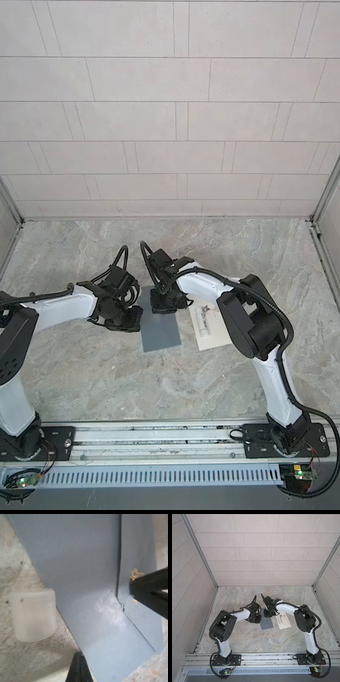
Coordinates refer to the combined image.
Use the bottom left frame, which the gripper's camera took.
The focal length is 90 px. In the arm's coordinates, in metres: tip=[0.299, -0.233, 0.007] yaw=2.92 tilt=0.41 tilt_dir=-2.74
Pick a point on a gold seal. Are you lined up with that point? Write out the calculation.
Gold seal: pixel (135, 573)
Going straight down, the gripper lands at: (75, 656)
Error right in the image ≈ 0.062 m
Error up in the image ≈ 0.076 m
Image right, in the arm's axes = (cos(yaw), sin(yaw)) = (cos(2.92), sin(2.92)) = (-0.976, 0.220)
Image up, in the arm's axes = (-sin(yaw), cos(yaw)) = (-0.220, -0.976)
Move = error right × image right + error up × image up = 0.062 × (-0.976, 0.220) + 0.076 × (-0.220, -0.976) = (-0.077, -0.061) m
Goal = tip + move = (0.299, -0.233) + (-0.077, -0.061) = (0.222, -0.294) m
Length of the move = √((-0.077)² + (-0.061)²) = 0.098 m
Lined up (within 0.02 m)? 0.098 ≥ 0.02, so no
